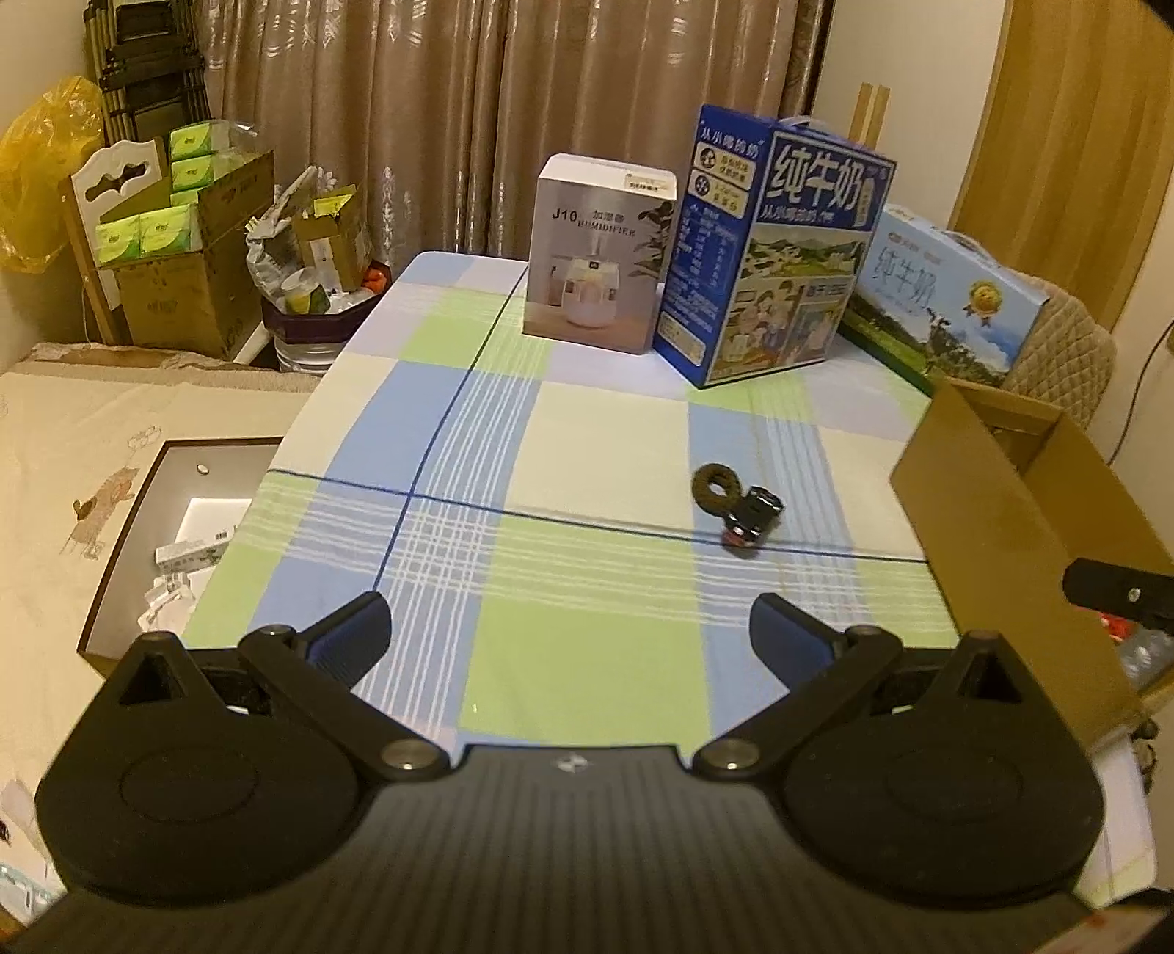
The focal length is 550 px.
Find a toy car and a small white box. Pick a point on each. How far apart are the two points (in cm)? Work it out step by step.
Toy car: at (760, 508), depth ≈ 41.1 cm
Small white box: at (601, 213), depth ≈ 48.3 cm
Difference in the image plane ≈ 29.7 cm
Depth difference = 48.3 - 41.1 = 7.2 cm
Distance = sqrt(difference in the image plane^2 + depth difference^2) = sqrt(29.7^2 + 7.2^2) = 30.6 cm
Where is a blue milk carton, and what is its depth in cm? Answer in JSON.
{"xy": [780, 207], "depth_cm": 43.2}
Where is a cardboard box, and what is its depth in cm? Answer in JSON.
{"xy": [935, 306], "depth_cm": 57.3}
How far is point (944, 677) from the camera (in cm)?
6.8
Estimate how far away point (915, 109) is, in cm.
67.4
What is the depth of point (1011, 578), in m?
0.302
